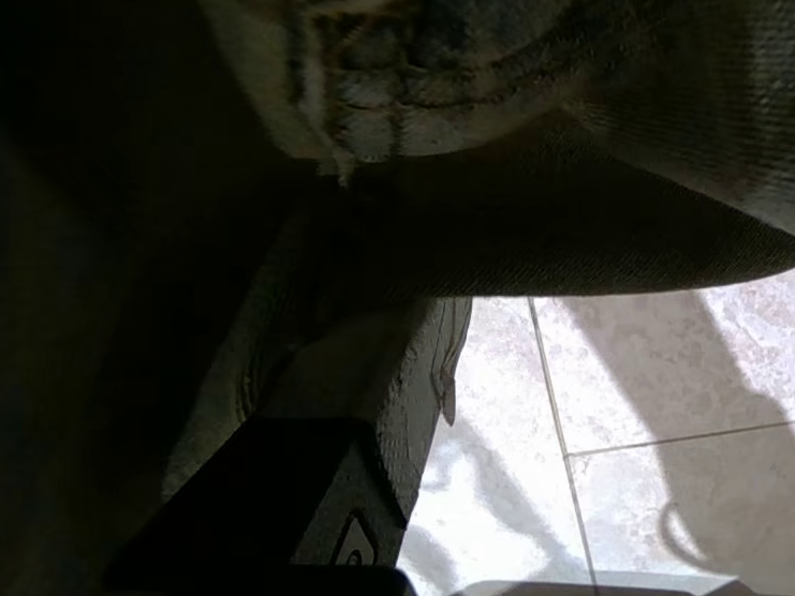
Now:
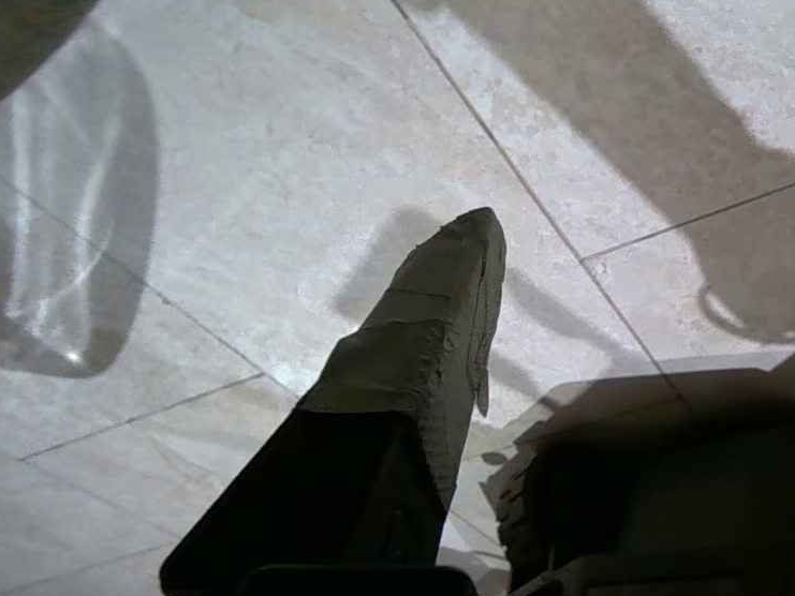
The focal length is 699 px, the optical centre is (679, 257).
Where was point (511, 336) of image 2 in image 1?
[454, 519]
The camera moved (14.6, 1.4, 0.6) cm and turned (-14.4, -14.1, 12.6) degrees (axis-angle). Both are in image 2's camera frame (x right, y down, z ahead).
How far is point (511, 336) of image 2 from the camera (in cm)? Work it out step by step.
In image 1: (454, 519)
Lens distortion: small
Without the rotation = (454, 519) rotated by (14.4, 14.1, -12.6) degrees = (678, 347)
Parallax in x = 678 - 511 = 167 px
Pixels from centre = 678 - 679 = -1 px
Depth = (focal length * move right - pixels from centre * move ahead) / parallax = (699 * 14.6 - (-1) * 0.6) / 167 = (10205.4 - (-0.6)) / 167 = 10206 / 167 = 61.1 cm
